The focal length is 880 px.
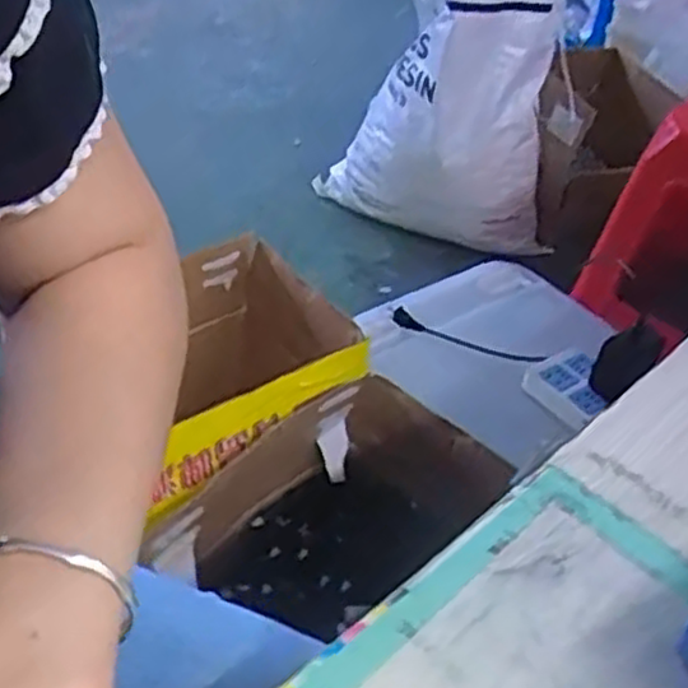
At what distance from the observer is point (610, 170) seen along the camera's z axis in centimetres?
177.2

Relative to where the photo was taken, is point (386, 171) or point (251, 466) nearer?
point (251, 466)

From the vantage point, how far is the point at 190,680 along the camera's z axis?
377mm

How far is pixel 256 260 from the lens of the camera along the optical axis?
99.0cm

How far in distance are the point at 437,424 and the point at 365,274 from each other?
0.957 meters

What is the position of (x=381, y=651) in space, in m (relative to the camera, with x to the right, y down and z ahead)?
(0.013, 0.108, 0.311)

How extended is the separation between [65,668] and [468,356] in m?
0.875

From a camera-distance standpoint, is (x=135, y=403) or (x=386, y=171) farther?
(x=386, y=171)

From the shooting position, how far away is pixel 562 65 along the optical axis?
1587 millimetres

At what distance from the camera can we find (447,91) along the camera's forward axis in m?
1.617

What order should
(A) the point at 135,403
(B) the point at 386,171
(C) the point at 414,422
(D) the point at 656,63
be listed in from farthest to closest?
1. (D) the point at 656,63
2. (B) the point at 386,171
3. (C) the point at 414,422
4. (A) the point at 135,403

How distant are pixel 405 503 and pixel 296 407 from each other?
14.0 centimetres

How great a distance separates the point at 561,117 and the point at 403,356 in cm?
78.9

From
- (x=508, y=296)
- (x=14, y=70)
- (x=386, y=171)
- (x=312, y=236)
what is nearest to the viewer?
(x=14, y=70)

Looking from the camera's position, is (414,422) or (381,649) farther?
(414,422)

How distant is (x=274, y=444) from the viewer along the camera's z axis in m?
0.836

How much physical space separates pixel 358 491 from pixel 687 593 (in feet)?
1.790

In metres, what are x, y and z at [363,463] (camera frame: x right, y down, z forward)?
(0.019, 0.120, 0.883)

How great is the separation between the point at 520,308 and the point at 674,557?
83.5 cm

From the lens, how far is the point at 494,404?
1.043 metres

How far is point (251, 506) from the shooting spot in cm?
82.4

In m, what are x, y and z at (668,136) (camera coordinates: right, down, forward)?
(0.445, -0.285, 1.224)

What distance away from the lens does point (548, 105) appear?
167.6cm
